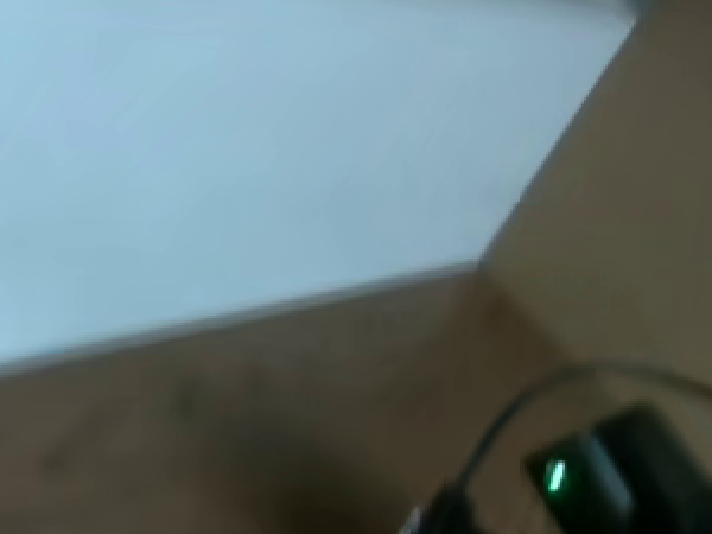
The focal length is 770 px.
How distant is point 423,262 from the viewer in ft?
3.235

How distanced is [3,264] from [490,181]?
1.977ft

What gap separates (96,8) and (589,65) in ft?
2.076

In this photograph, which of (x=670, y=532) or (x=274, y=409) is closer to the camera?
(x=670, y=532)

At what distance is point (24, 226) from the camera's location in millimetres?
519

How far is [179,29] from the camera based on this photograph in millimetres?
511

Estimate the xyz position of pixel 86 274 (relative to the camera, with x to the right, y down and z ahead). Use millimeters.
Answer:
(-215, 5, 592)

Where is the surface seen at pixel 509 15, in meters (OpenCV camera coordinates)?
(0.135, -0.230, 0.763)

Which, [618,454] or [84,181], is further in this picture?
[84,181]

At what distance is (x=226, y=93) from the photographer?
57.6cm

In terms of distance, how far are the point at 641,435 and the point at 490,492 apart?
1.424 feet

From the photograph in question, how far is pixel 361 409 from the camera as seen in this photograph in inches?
32.09

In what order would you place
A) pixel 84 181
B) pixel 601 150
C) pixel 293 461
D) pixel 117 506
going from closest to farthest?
pixel 84 181, pixel 117 506, pixel 293 461, pixel 601 150

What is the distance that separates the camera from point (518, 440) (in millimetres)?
891

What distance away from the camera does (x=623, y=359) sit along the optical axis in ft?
3.268

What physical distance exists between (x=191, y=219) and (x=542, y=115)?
47.5 centimetres

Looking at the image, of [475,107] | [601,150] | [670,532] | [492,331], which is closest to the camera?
[670,532]

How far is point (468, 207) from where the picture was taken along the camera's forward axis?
97.0cm

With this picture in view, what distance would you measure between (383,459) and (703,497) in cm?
41.8

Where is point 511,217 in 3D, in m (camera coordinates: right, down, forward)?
(0.196, -0.063, 1.068)

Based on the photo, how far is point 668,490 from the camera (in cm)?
37.2

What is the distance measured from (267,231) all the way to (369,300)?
26.3 centimetres

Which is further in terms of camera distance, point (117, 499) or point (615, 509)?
point (117, 499)
